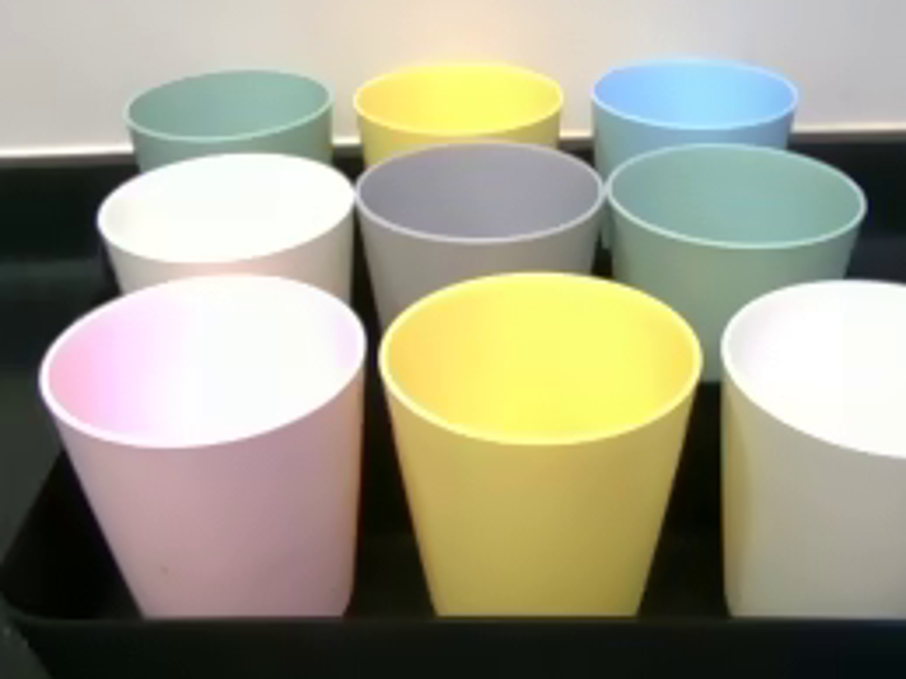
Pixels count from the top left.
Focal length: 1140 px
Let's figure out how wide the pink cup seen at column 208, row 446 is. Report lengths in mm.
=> 66 mm.
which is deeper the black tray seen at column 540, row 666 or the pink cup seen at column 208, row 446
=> The black tray.
